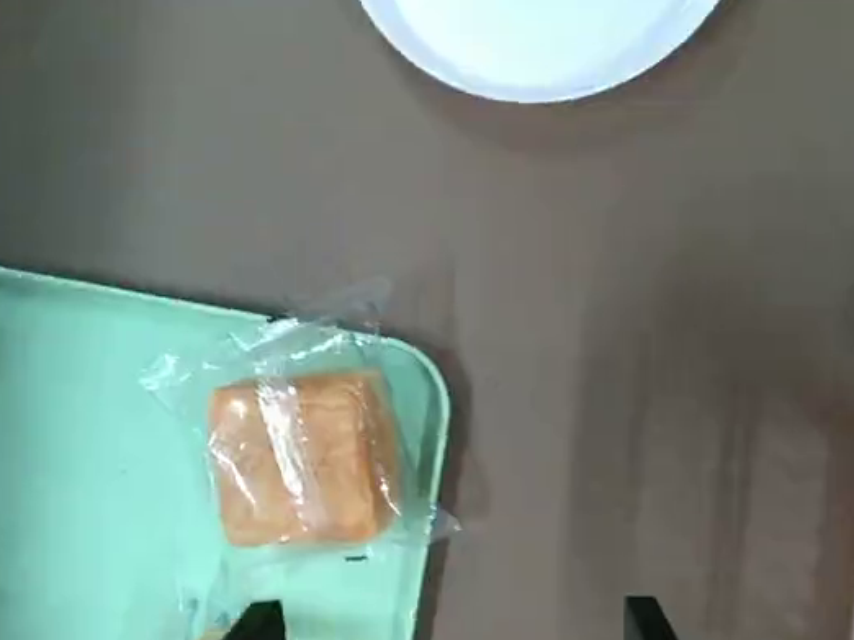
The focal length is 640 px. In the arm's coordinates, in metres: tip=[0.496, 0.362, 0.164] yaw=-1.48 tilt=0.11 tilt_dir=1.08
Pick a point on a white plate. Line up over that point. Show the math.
White plate: pixel (534, 30)
Where the gripper would land: (508, 478)
Offset right in the image ~ 0.014 m
Offset up in the image ~ 0.212 m
Image right, in the arm's axes = (cos(yaw), sin(yaw)) = (cos(-1.48), sin(-1.48)) = (0.091, -0.996)
Image up, in the arm's axes = (-sin(yaw), cos(yaw)) = (0.996, 0.091)
Move = offset right * image right + offset up * image up = 0.014 * (0.091, -0.996) + 0.212 * (0.996, 0.091) = (0.212, 0.005) m
Goal = tip + move = (0.496, 0.362) + (0.212, 0.005) = (0.708, 0.367) m
Length of the move = sqrt(0.212**2 + 0.005**2) = 0.212 m
Lined up before moving (within 0.02 m)? 0.212 >= 0.02, so no
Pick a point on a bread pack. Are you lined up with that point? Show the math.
Bread pack: pixel (298, 459)
Where the gripper would land: (508, 478)
Offset right in the image ~ -0.087 m
Offset up in the image ~ 0.018 m
Image right, in the arm's axes = (cos(yaw), sin(yaw)) = (cos(-1.48), sin(-1.48)) = (0.091, -0.996)
Image up, in the arm's axes = (-sin(yaw), cos(yaw)) = (0.996, 0.091)
Move = offset right * image right + offset up * image up = -0.087 * (0.091, -0.996) + 0.018 * (0.996, 0.091) = (0.010, 0.088) m
Goal = tip + move = (0.496, 0.362) + (0.010, 0.088) = (0.506, 0.450) m
Length of the move = sqrt(0.010**2 + 0.088**2) = 0.089 m
Lined up (within 0.02 m)? 0.089 >= 0.02, so no
